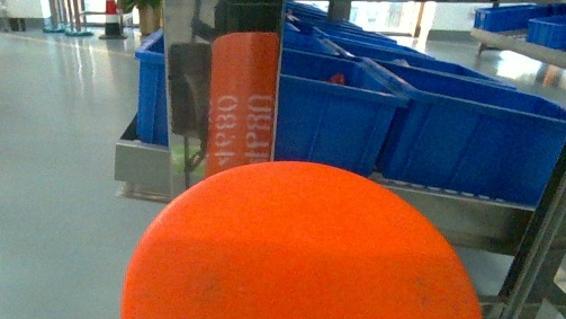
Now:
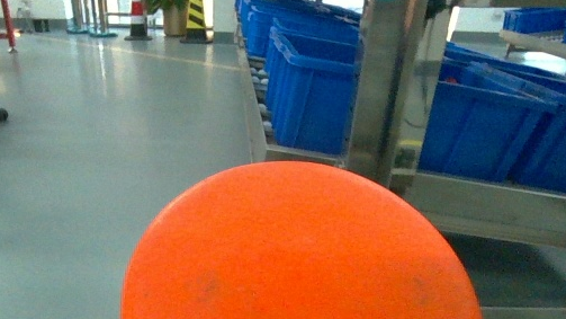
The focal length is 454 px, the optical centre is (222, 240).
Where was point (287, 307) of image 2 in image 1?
moved
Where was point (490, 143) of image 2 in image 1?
[349, 137]
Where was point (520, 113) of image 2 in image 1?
[374, 107]
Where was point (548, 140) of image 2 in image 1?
[408, 134]
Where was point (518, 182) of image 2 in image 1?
[386, 176]
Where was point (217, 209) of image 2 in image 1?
moved
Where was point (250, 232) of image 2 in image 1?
moved
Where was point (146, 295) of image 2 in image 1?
moved
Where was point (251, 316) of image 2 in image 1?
moved
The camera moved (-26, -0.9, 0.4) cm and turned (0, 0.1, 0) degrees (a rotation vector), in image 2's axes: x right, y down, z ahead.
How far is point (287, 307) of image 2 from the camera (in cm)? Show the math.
Same point in image 1: it moved, so can't triangulate
Depth ~ 6.2 cm
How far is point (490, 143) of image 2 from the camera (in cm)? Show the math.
Same point in image 1: (349, 137)
Lens distortion: small
With the camera's turn undone = (349, 137) rotated by (0, -0.1, 0) degrees = (348, 137)
Shift in x = 348 - 490 = -142 px
Pixels from centre = 348 - 222 = 126 px
Depth = (focal length * move right - pixels from centre * move ahead) / shift = (454 * (-26) - 126 * 0.4) / (-142) = (-11804 - 50.4) / (-142) = -11854.4 / (-142) = 83.5 cm
